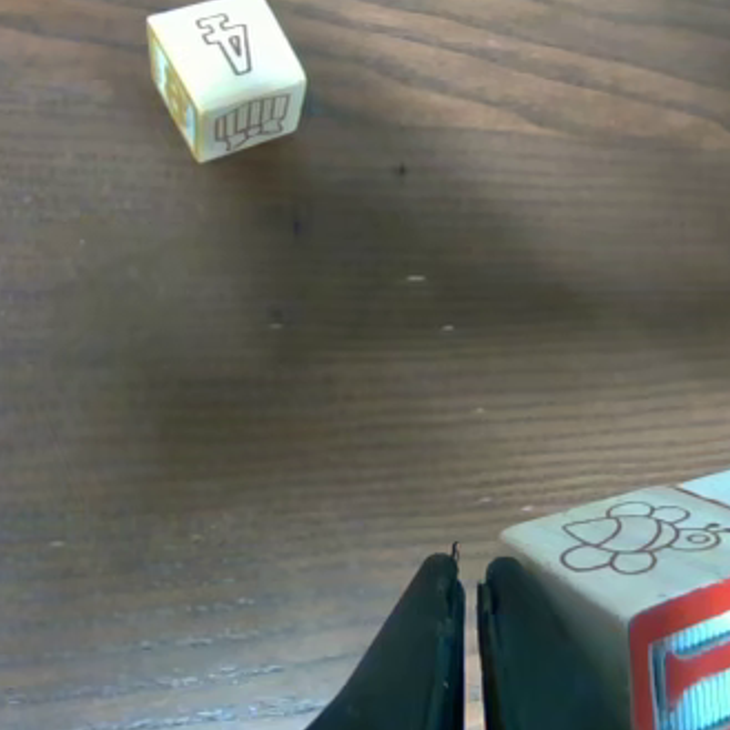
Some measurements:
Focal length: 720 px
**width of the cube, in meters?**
Looks like 0.04 m.

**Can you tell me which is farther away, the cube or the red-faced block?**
The cube is further.

